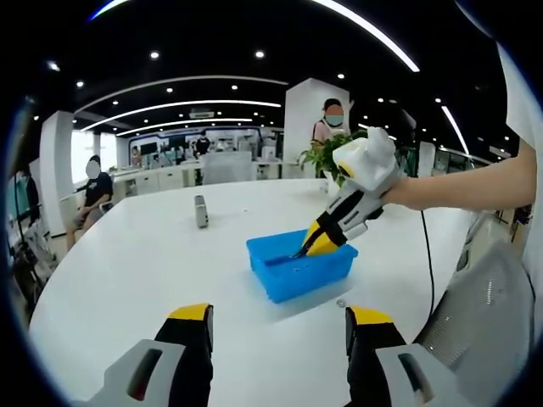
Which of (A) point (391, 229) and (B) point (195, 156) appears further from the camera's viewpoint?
(B) point (195, 156)

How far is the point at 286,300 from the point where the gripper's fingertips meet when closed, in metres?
0.151

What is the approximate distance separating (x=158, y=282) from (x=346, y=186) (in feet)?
1.201

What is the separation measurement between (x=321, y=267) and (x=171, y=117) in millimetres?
5532

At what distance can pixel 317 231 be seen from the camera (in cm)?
27.1

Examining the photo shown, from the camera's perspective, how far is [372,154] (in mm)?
178

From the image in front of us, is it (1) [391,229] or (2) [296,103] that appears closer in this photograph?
(1) [391,229]

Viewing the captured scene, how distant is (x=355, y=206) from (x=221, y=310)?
0.251 m

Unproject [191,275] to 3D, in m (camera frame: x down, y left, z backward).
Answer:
(0.102, 0.164, -0.287)

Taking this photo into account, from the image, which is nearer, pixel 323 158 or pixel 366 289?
pixel 366 289

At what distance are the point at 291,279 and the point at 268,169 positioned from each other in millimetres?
3776

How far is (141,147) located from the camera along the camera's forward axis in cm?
354.3

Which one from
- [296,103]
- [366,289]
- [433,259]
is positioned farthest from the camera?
[296,103]

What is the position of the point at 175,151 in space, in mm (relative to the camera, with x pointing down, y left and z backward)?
(-1921, 2943, -4083)

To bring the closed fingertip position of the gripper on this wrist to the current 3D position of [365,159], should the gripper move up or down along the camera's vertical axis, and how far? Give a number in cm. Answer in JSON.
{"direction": "up", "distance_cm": 13.0}

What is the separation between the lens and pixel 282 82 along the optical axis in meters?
2.775

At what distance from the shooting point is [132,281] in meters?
0.240

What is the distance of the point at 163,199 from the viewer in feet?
2.430

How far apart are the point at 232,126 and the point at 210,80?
1700mm

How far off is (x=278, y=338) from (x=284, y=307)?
2.21 inches

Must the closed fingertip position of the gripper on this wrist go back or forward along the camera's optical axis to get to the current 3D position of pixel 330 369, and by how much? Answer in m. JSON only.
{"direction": "forward", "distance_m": 0.030}

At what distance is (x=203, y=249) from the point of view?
373 mm

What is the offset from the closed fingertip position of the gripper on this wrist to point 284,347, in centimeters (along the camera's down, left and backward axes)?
(9.5, -0.1, -6.2)

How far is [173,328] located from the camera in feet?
0.216

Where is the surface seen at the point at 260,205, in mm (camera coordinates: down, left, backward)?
(-56, 80, -680)

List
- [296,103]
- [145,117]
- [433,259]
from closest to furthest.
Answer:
[433,259]
[296,103]
[145,117]

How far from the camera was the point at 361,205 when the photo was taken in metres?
0.225
